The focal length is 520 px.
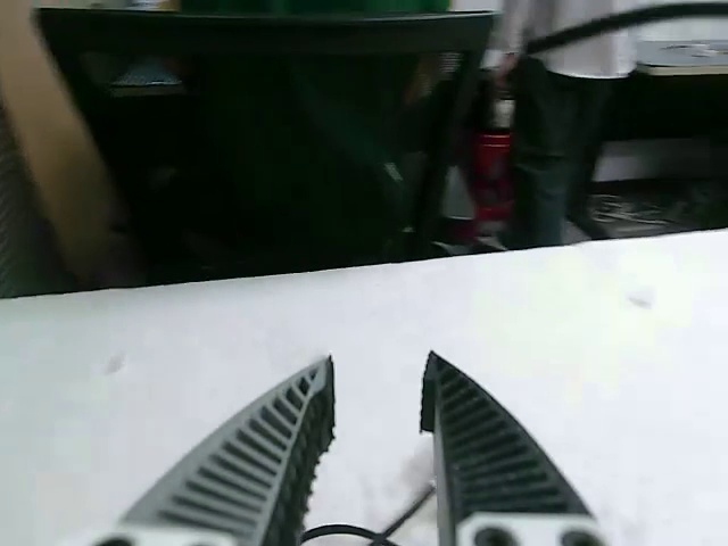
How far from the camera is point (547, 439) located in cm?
31.8

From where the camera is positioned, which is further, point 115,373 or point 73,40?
point 73,40

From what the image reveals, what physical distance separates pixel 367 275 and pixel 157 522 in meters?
0.370

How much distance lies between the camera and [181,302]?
0.417m

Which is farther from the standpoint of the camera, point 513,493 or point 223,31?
point 223,31

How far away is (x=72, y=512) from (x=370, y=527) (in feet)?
0.524

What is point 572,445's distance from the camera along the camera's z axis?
0.315 metres

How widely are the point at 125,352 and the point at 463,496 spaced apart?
0.340 m

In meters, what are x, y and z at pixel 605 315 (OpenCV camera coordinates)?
(0.199, 0.038, 0.409)

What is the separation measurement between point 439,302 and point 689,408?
18.2cm

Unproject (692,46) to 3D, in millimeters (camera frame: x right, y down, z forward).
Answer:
(894, -582, 1359)

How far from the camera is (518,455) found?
0.093 meters

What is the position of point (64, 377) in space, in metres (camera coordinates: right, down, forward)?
(-0.197, 0.075, 0.354)

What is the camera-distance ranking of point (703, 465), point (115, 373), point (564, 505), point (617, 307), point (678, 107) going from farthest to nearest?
point (678, 107) > point (617, 307) > point (115, 373) > point (703, 465) > point (564, 505)

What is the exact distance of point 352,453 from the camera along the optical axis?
0.307 m

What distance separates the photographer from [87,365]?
0.362 meters

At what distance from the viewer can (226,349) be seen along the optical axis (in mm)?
375

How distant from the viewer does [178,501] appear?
3.38 inches

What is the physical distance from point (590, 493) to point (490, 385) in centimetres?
8.6

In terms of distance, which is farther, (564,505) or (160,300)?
(160,300)

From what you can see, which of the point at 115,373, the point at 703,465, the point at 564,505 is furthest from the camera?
the point at 115,373

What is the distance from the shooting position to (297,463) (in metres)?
0.100
